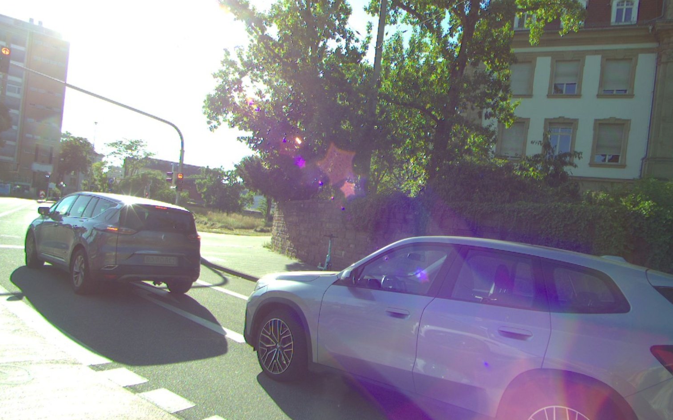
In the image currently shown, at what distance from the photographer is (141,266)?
721cm

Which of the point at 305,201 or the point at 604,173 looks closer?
the point at 305,201

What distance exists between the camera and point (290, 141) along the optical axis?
19309 mm

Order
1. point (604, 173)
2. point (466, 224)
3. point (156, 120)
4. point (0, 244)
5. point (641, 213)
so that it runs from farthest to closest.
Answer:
point (604, 173)
point (156, 120)
point (0, 244)
point (466, 224)
point (641, 213)

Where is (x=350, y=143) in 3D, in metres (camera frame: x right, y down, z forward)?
(0.50, -2.16, 15.03)

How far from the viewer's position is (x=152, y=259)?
7364 millimetres

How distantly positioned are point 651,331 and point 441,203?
915cm

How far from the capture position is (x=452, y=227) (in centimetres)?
1129

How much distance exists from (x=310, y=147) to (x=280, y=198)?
366cm

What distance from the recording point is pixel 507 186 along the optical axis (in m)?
11.7

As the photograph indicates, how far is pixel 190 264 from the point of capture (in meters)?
7.80

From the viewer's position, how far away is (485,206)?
10.6 metres

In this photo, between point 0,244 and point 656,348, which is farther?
point 0,244

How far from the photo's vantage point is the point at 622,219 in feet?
27.9

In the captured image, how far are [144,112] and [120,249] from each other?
1404 cm

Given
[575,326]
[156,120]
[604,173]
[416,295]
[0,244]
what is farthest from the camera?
[604,173]

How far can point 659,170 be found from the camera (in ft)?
82.9

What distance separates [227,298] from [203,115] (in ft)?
28.6

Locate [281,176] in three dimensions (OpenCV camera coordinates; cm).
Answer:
(-258, -152, 2102)

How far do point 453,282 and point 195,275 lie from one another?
18.7 ft

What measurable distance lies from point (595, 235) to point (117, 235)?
904 cm

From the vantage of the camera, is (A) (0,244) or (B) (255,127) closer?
(A) (0,244)

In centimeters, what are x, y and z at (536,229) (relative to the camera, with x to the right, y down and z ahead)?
(456, 42, 968)
